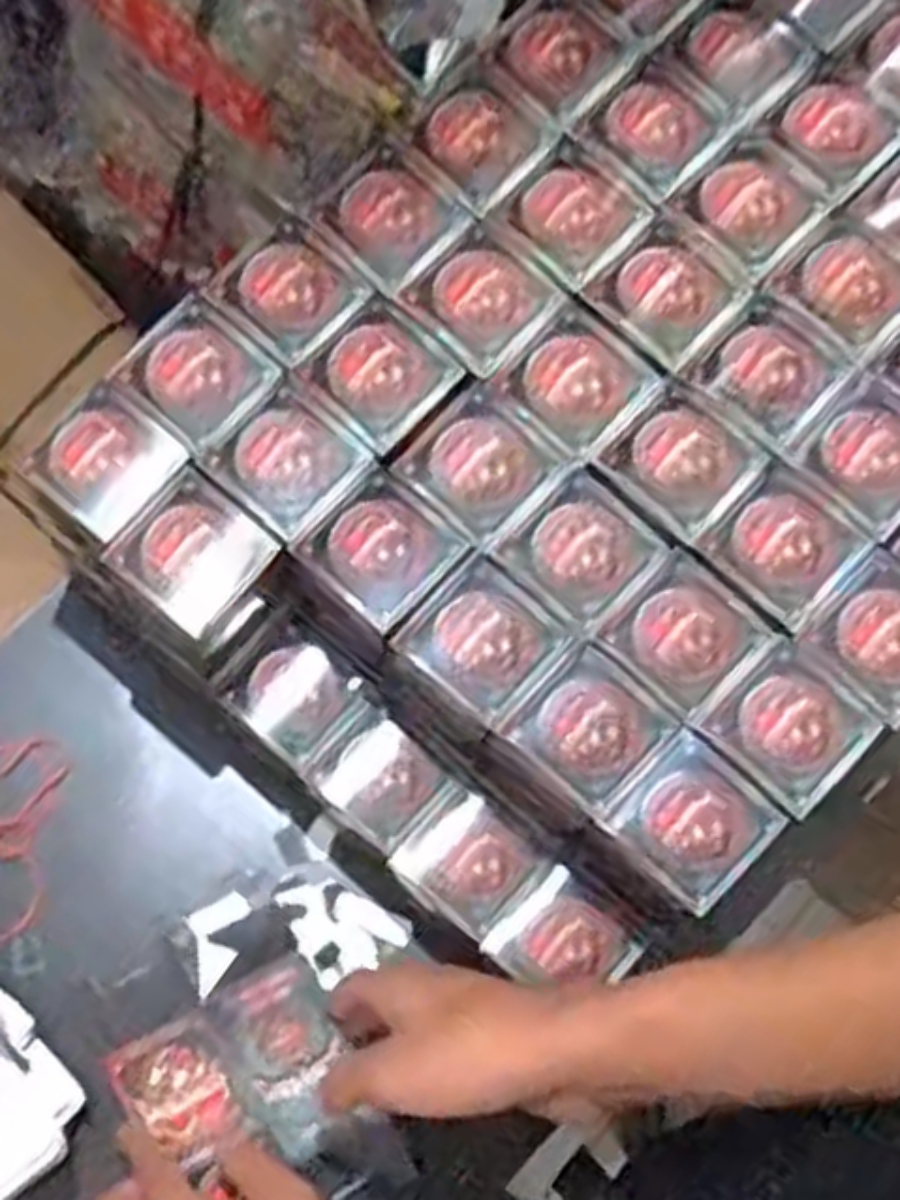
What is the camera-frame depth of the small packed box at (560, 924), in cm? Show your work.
Opposite edges: (529, 889), (617, 977)
Real size across the view ≈ 5.9 cm
Size in the image = √((617 − 529)² + (977 − 889)²) = 124 px
Focal length ≈ 1270 px
Depth = focal length × real size ÷ size in the image = 1270 × 5.9 ÷ 124 = 60.4 cm
